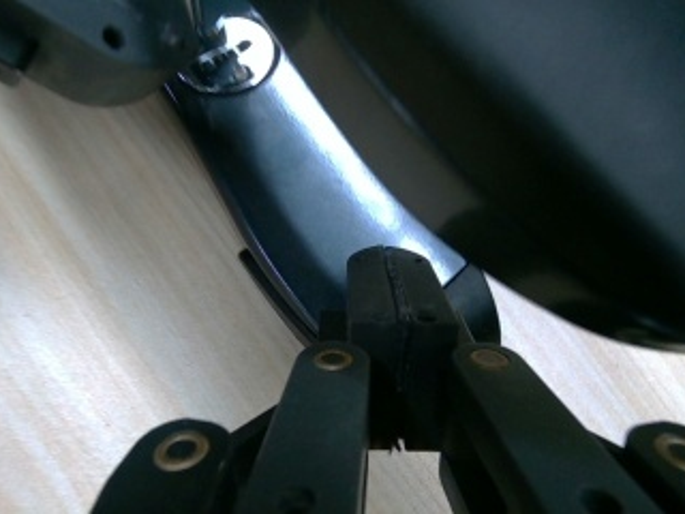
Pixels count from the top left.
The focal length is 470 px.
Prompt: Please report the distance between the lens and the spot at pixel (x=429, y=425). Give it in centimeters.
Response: Looks like 6.5 cm.

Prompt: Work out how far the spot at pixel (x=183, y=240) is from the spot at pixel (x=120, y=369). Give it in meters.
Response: I get 0.036 m.

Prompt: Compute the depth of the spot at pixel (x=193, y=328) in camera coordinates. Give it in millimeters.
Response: Maybe 120 mm.

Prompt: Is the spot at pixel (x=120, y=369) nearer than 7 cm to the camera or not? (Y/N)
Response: N

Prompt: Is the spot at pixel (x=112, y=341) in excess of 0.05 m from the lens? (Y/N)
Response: Y

